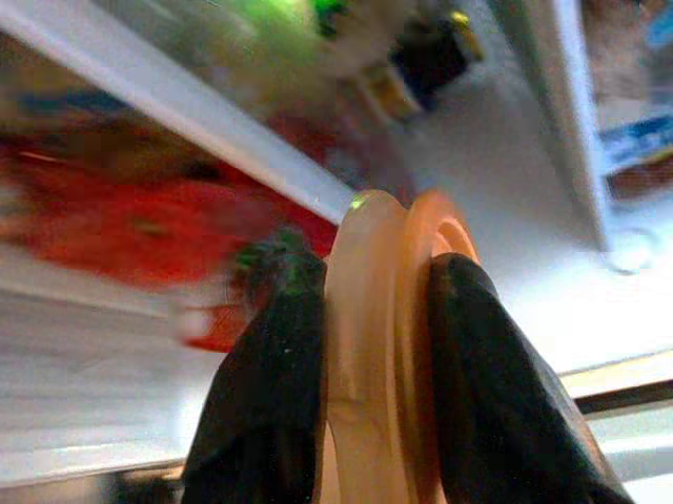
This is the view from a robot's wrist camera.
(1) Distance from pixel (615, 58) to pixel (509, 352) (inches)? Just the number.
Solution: 8.5
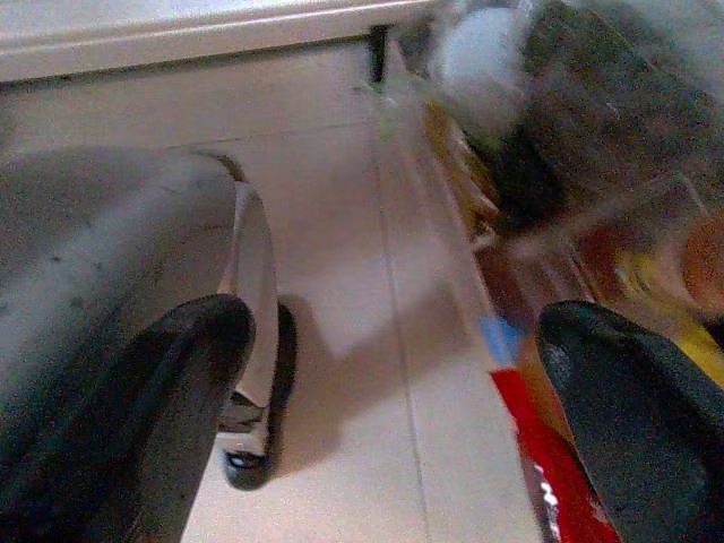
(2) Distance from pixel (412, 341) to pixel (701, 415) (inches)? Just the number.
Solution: 20.9
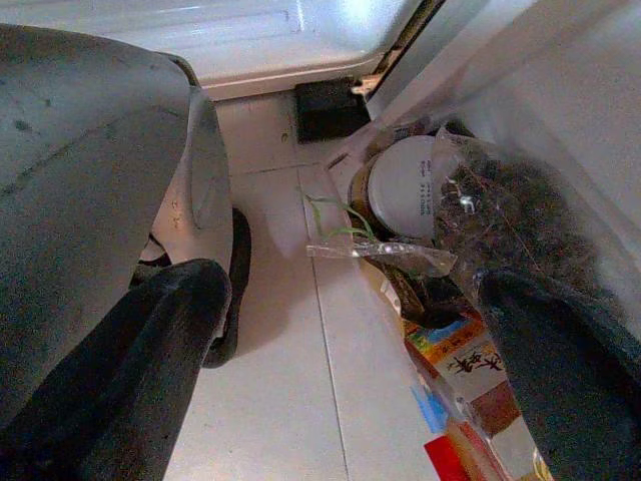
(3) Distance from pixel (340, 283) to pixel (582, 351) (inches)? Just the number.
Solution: 19.3
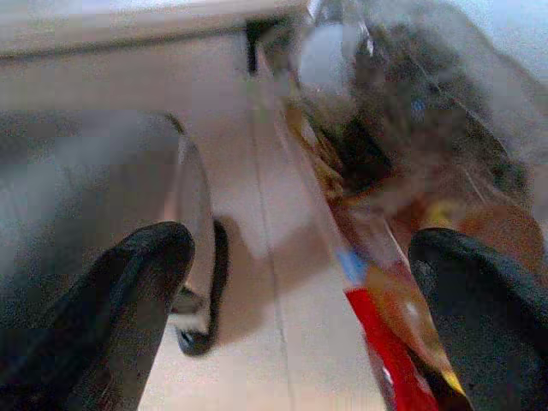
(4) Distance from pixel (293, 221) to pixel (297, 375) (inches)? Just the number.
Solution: 9.0
